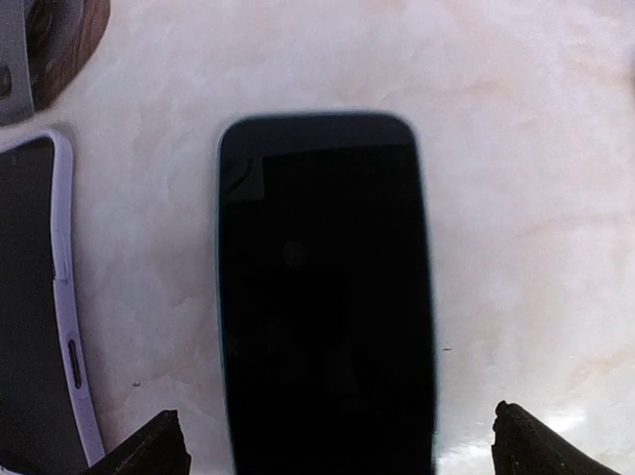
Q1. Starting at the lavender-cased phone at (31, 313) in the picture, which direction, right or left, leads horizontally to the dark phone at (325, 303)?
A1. right

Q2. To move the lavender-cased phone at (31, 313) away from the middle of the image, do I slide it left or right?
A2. left

